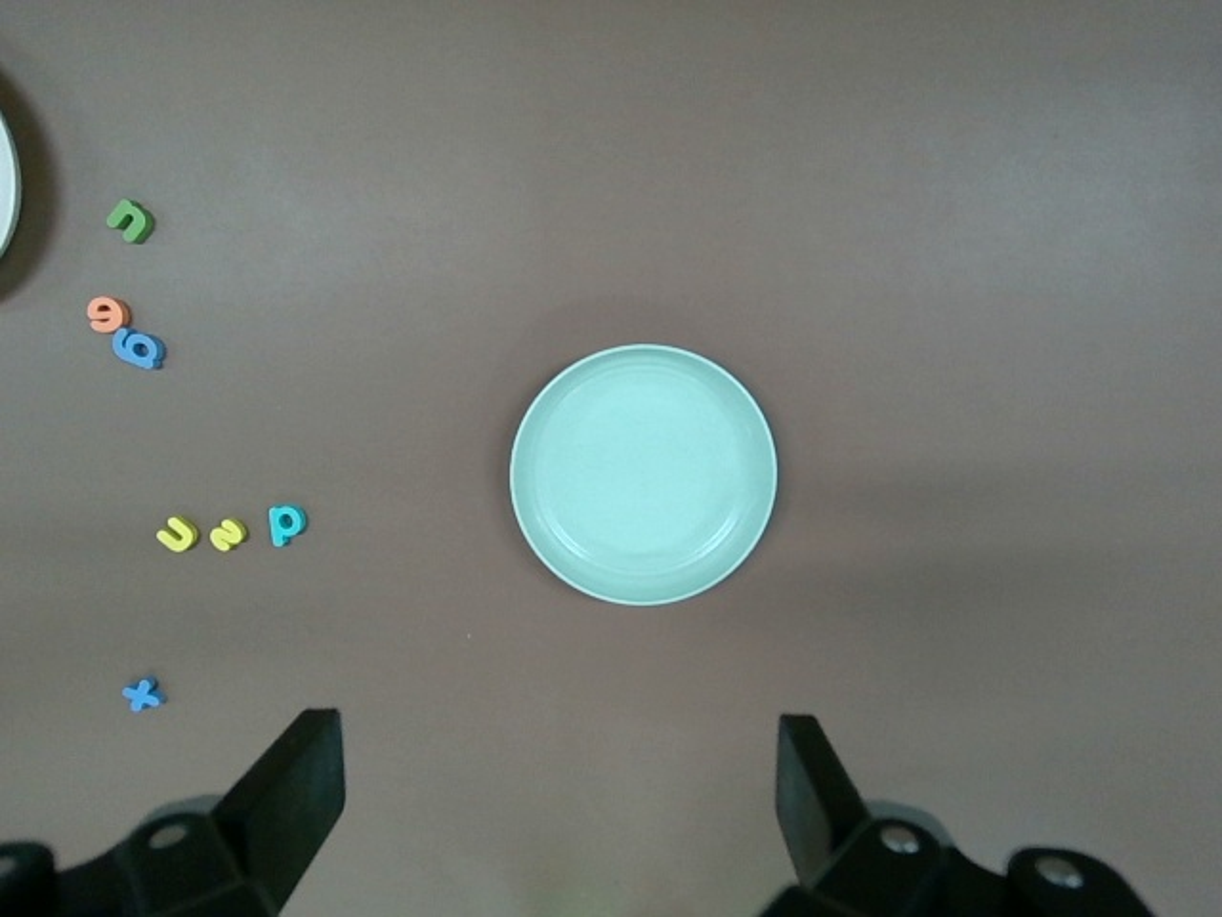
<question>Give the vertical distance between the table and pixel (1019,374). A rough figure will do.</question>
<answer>about 0 centimetres</answer>
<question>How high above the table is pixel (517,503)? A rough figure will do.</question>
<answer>about 2 centimetres</answer>
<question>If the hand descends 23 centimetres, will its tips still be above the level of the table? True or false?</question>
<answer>true</answer>
